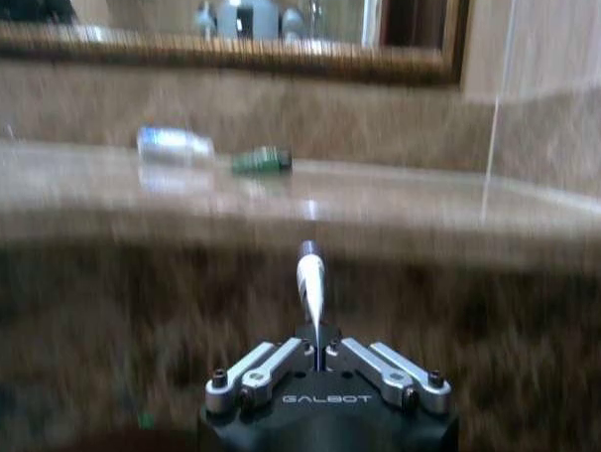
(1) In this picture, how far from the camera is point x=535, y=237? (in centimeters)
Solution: Approx. 28 centimeters.
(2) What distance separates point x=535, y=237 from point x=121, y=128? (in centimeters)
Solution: Approx. 69 centimeters.
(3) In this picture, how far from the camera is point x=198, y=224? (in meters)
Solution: Approx. 0.28 meters.
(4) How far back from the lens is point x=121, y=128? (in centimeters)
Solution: Approx. 64 centimeters.
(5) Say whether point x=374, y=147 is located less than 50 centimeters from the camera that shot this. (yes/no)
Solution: No.
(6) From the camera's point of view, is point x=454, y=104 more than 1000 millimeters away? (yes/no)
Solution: No.
